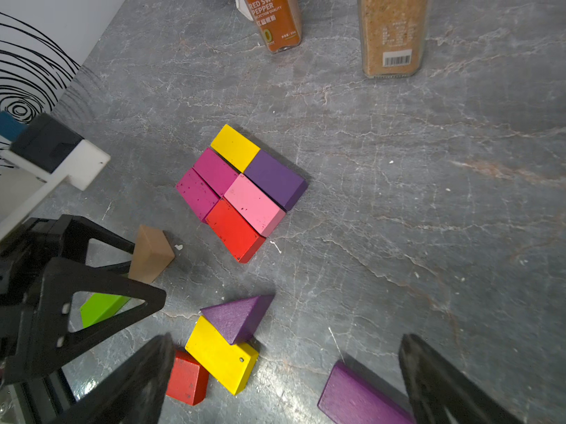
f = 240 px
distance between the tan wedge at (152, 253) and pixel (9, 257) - 10.0 cm.
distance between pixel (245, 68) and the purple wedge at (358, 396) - 33.4 cm.
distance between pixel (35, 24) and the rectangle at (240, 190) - 59.3 cm.
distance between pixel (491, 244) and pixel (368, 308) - 9.4 cm.
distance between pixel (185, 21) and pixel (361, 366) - 49.7 cm.
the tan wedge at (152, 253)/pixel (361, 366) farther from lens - The tan wedge at (152, 253).
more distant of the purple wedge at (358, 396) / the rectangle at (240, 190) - The rectangle.
